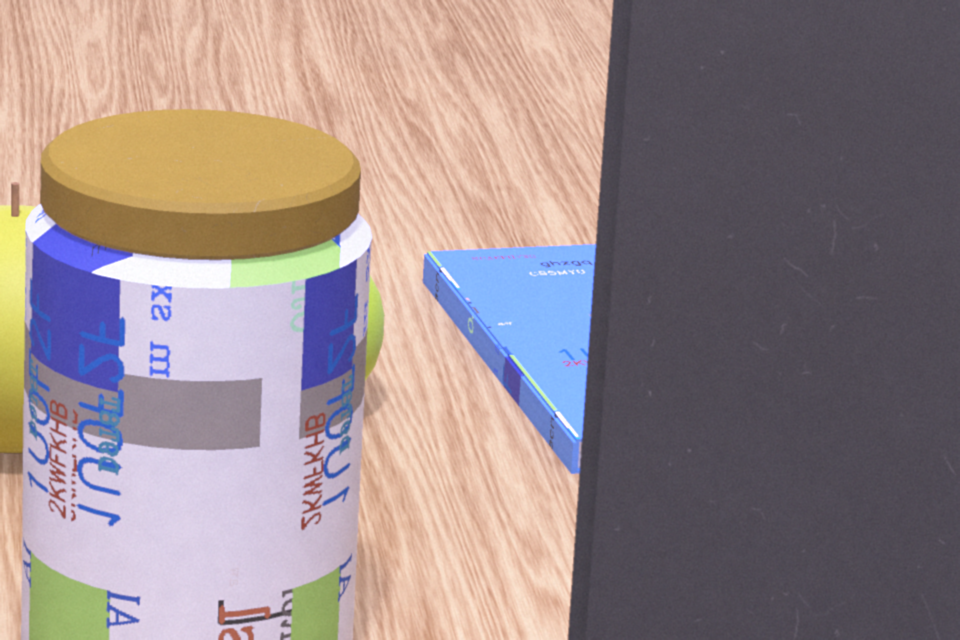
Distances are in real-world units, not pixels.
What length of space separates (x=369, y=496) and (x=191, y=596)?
0.167 metres

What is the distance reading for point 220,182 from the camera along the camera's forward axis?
870 millimetres

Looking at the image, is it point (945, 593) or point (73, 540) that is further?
point (73, 540)

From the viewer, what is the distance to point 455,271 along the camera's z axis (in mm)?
1204

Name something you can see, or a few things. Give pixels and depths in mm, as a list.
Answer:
- jar (193,381): 865 mm

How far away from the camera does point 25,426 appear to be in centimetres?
90.4

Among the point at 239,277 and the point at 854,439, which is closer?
the point at 854,439

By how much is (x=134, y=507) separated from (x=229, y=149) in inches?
3.73

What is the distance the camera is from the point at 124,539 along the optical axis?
0.882 metres

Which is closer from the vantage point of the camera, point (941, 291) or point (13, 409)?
point (941, 291)

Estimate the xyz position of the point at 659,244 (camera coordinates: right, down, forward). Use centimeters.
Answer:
(2.9, -1.2, 55.8)

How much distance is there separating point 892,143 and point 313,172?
352 millimetres

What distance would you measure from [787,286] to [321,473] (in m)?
0.349

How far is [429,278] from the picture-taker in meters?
1.217

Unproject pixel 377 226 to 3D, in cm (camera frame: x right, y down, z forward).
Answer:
(-3.7, -3.4, 128.0)

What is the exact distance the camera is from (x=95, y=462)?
87.8cm

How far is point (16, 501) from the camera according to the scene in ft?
3.375

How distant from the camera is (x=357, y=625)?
3.158ft
